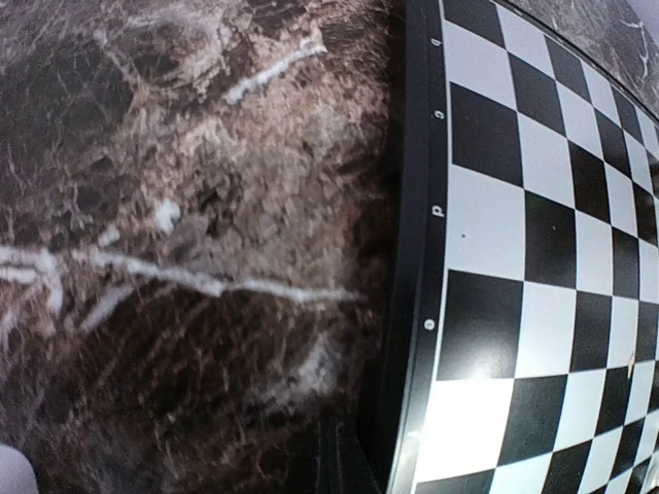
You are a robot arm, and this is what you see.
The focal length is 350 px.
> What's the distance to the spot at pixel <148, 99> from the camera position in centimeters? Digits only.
9.5
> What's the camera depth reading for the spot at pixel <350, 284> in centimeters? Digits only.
10.4
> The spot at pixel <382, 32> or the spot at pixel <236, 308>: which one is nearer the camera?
spot at pixel <236, 308>
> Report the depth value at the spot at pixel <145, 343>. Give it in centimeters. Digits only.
8.7
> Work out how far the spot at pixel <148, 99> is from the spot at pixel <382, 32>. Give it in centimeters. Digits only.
9.1
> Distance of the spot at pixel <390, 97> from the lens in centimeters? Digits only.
11.7
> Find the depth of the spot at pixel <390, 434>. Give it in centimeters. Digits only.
9.1
